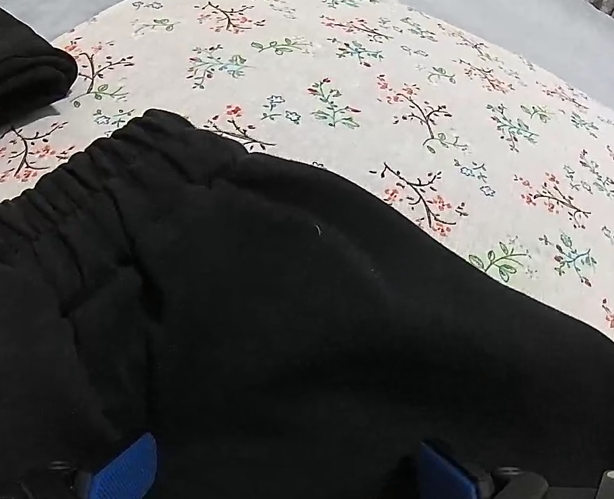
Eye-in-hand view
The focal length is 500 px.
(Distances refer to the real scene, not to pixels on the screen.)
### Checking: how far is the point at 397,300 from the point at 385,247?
2.0 cm.

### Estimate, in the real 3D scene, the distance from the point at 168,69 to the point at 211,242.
19.4 cm.

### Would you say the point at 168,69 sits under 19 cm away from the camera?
No.

